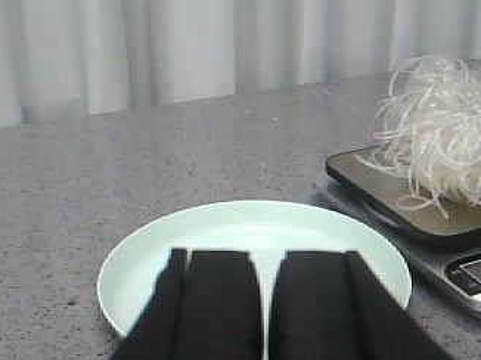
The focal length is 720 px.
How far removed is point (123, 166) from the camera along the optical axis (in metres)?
0.64

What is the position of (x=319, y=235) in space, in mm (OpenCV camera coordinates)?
(54, 38, 495)

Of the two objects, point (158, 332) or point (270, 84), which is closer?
point (158, 332)

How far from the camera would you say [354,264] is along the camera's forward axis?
4.35 inches

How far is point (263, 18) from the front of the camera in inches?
32.86

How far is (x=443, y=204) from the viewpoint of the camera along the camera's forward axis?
18.86 inches

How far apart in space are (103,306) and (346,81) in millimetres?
531

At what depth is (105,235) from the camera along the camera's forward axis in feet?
1.72

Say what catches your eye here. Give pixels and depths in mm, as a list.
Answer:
- pale green plate (241, 226): 511 mm

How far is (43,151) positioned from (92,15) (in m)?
0.15

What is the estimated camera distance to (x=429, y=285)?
1.489ft

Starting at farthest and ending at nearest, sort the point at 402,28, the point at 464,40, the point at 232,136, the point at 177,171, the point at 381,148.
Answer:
the point at 464,40, the point at 402,28, the point at 232,136, the point at 177,171, the point at 381,148

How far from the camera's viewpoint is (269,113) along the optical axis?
764 millimetres

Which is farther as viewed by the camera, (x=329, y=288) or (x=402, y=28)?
(x=402, y=28)

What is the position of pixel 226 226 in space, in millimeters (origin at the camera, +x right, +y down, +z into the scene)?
(-10, 32, 511)

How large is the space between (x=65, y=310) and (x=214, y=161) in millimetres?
237

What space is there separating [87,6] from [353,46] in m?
0.34

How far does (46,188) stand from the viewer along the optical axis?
1.964 ft
